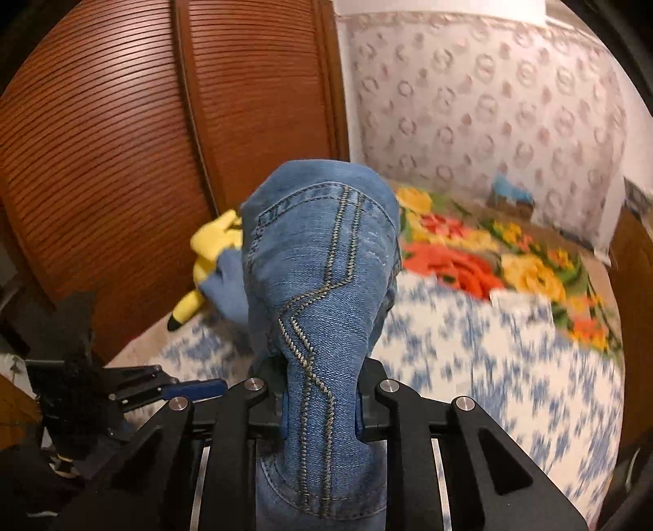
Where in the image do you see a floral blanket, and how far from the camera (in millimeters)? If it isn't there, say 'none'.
(469,257), 837 mm
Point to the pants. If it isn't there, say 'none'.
(318,253)
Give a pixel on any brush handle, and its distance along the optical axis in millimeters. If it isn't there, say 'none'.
none
